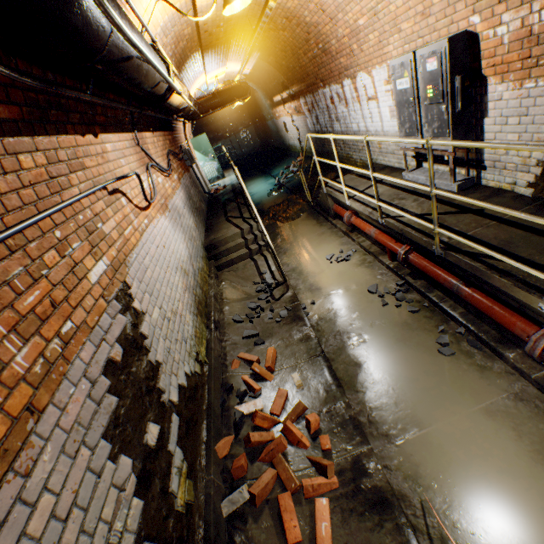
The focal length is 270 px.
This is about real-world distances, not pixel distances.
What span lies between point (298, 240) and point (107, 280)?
5.28 metres

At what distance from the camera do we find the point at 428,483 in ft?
7.63

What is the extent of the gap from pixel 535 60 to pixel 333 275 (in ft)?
11.9

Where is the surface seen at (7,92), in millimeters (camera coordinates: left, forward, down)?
(1570, 1613, -1066)

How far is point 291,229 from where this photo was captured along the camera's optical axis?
7805 mm

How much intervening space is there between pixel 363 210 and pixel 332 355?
2663 millimetres

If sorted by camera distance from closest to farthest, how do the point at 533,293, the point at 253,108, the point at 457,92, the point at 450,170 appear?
the point at 533,293
the point at 457,92
the point at 450,170
the point at 253,108

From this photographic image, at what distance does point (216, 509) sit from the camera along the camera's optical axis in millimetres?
2180

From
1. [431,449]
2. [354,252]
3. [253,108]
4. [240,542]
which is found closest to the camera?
[240,542]

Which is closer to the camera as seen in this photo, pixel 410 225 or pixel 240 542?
pixel 240 542

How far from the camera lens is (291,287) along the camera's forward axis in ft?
17.1

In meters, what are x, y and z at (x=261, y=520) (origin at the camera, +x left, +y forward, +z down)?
(0.09, 2.24, 2.04)

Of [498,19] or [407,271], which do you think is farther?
[407,271]

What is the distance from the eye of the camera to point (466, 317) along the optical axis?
3.32 metres

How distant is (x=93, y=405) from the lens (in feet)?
5.29

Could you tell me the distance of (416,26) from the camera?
12.3 feet

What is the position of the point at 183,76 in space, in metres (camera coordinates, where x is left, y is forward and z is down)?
(2.50, 7.66, -5.51)

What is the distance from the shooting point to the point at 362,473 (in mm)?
2439

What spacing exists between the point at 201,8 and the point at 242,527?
691cm

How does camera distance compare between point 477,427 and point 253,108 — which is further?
point 253,108

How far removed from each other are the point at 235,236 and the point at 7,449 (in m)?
5.47

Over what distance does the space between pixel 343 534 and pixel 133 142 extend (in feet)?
16.9

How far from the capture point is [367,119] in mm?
6098
